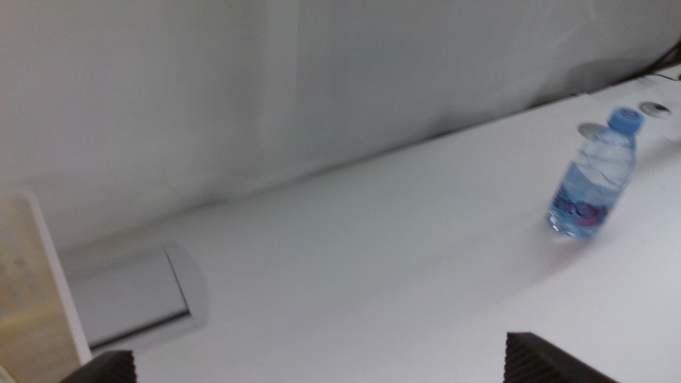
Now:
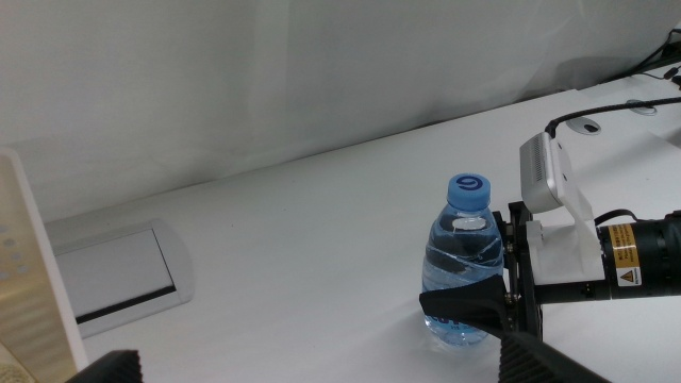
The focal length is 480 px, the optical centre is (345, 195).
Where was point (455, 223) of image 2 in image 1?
moved
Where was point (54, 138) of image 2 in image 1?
[68, 168]
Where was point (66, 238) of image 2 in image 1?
[82, 264]
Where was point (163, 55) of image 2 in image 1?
[172, 83]
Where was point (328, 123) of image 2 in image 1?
[337, 139]
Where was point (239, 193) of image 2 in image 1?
[251, 212]
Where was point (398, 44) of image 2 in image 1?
[406, 58]
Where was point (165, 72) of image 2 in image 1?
[175, 100]
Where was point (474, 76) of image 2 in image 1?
[483, 85]
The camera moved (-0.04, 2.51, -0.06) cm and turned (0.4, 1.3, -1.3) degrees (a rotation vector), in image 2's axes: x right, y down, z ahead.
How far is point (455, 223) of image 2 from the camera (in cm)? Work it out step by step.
In image 1: it moved, so can't triangulate
Depth ≈ 35.0 cm
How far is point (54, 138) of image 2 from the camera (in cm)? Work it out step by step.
In image 1: (68, 168)
Lens distortion: small
Without the rotation = (68, 168) rotated by (-0.4, -1.3, 1.3) degrees = (54, 165)
Shift in y = 165 - 138 = 27 px
Pixels from centre = 165 - 195 = -30 px
Depth = (focal length × move down - pixels from centre × move ahead) / shift = (480 × 2.51 - (-30) × (-0.06)) / 27 = (1204.8 - 1.8) / 27 = 1203 / 27 = 44.6 cm
